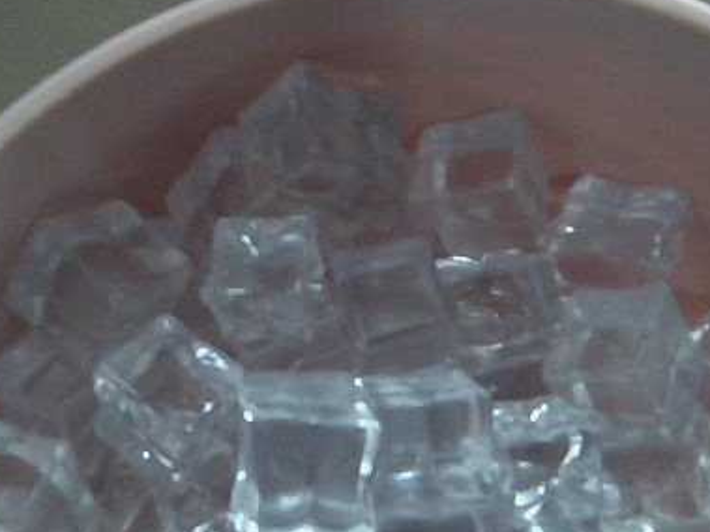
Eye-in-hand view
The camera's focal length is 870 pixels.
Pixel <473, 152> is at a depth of 17.6 centimeters.
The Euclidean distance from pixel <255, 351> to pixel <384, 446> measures 3.1 centimeters.
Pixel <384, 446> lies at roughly 16.4 centimeters from the camera.
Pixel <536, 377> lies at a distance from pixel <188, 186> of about 7.7 centimeters.
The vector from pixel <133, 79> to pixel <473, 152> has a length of 7.4 centimeters.
